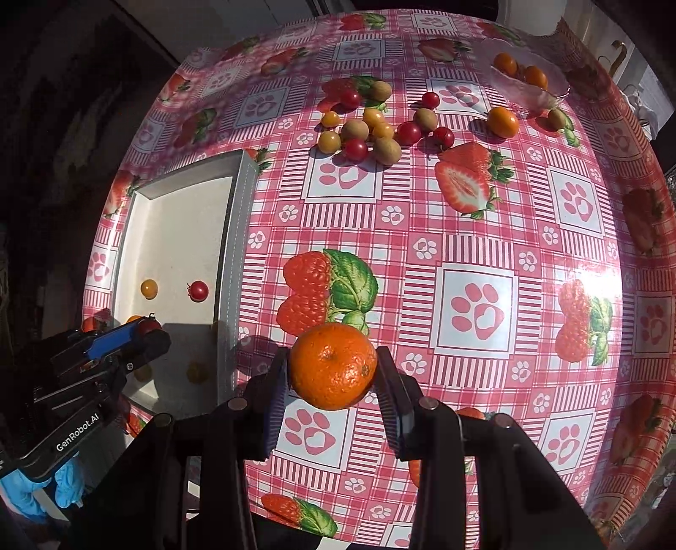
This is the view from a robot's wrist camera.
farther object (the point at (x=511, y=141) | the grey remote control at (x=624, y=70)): no grey remote control in this image
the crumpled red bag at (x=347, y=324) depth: not in this picture
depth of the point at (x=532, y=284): 0.18 m
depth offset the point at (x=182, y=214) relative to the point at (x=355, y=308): 0.07 m
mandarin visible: yes
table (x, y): (x=478, y=237)
